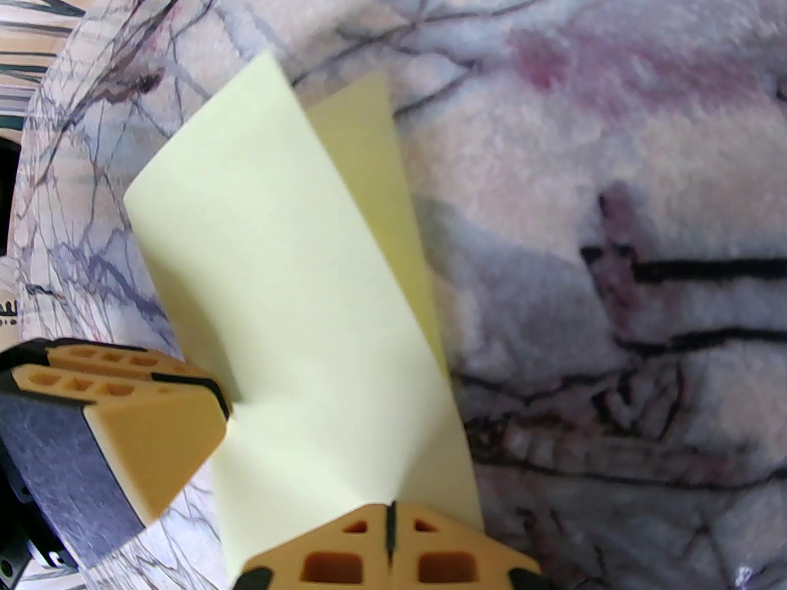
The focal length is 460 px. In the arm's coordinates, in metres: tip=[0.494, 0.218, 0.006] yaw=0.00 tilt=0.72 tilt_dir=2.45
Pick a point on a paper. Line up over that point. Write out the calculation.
Paper: pixel (280, 293)
Spot straight below the gripper: (411, 483)
Offset right in the image ≈ -0.036 m
Offset up in the image ≈ 0.040 m
Image right, in the arm's axes = (cos(yaw), sin(yaw)) = (cos(0.00), sin(0.00)) = (1.000, 0.000)
Image up, in the arm's axes = (-sin(yaw), cos(yaw)) = (0.000, 1.000)
Move = offset right * image right + offset up * image up = -0.036 * (1.000, 0.000) + 0.040 * (0.000, 1.000) = (-0.036, 0.040) m
Goal = tip + move = (0.494, 0.218) + (-0.036, 0.040) = (0.458, 0.258) m
Length of the move = sqrt((-0.036)^2 + 0.040^2) = 0.054 m
Lined up before moving (within 0.02 m)? 0.054 >= 0.02, so no
